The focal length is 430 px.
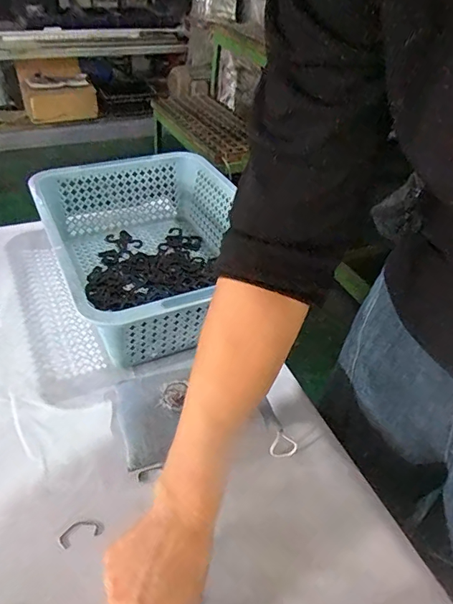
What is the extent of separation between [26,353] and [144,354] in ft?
0.511

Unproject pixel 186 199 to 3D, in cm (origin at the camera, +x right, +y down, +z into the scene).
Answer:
(-7.7, -19.1, 80.0)

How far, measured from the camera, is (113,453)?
43.8cm

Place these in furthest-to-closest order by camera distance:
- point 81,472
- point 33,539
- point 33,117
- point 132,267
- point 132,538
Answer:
point 33,117
point 132,267
point 81,472
point 33,539
point 132,538

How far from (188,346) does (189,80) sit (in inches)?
84.12

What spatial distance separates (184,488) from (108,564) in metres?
0.078

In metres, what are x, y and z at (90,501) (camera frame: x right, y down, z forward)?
(-0.131, 0.192, 0.399)

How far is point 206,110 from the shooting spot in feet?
5.286

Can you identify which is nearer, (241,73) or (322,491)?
(322,491)

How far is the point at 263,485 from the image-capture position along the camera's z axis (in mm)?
426

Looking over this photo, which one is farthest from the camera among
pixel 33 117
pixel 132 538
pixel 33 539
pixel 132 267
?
pixel 33 117

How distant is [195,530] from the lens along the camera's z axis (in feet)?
0.977

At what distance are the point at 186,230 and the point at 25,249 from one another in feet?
0.927

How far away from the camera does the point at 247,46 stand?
232.6 centimetres

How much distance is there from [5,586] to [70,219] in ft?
1.794

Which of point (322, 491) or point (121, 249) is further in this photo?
point (121, 249)

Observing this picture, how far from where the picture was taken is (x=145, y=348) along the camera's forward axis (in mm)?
514

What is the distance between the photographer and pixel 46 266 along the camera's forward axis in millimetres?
682

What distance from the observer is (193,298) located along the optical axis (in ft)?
1.515

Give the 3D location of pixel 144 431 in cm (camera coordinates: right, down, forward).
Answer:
(-8.5, 13.3, 42.8)

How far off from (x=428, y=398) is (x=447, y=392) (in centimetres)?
2.9

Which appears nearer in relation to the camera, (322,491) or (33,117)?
(322,491)

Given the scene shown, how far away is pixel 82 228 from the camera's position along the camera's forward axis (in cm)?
73.8
